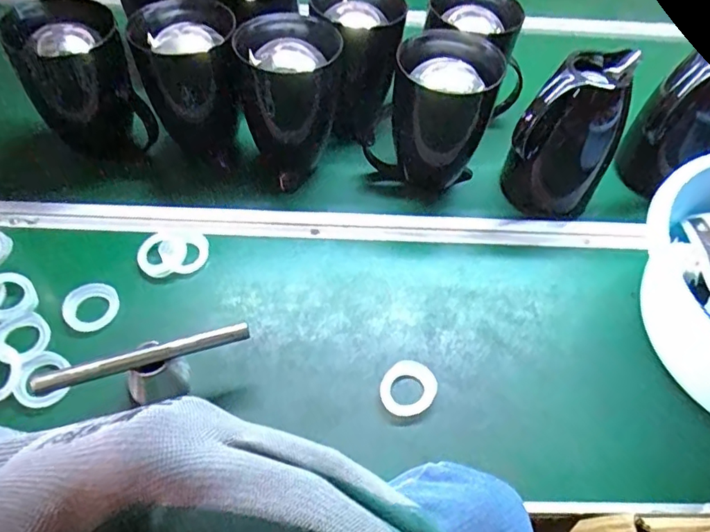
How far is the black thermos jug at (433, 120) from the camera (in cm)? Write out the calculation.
Opposite edges: (474, 34), (417, 189)
True size ≈ 22.2 cm
Size in pixels = √((474 − 417)² + (189 − 34)²) = 165 px
Focal length ≈ 550 px
Distance = focal length × true size / size in pixels = 550 × 22.2 / 165 = 74.0 cm
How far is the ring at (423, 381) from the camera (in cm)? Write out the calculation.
Opposite edges: (378, 390), (437, 390)
True size ≈ 6.3 cm
Size in pixels = 437 − 378 = 59 px
Distance = focal length × true size / size in pixels = 550 × 6.3 / 59 = 58.7 cm
